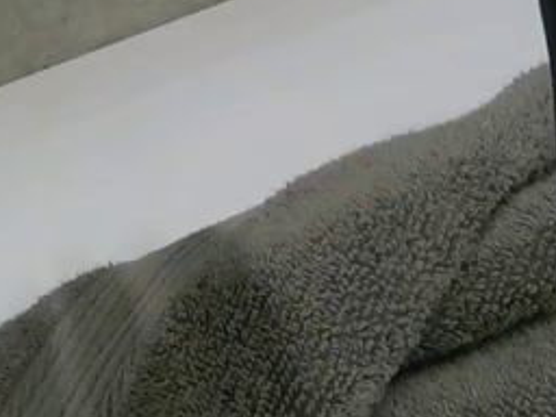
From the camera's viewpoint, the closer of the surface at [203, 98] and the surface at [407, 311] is the surface at [407, 311].
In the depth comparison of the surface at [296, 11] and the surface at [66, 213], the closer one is the surface at [66, 213].
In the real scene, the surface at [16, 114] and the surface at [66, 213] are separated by 178 millimetres, point to point.
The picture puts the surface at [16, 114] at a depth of 612 millimetres.
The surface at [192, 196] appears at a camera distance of 449 millimetres.
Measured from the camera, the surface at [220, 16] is 678 millimetres away.
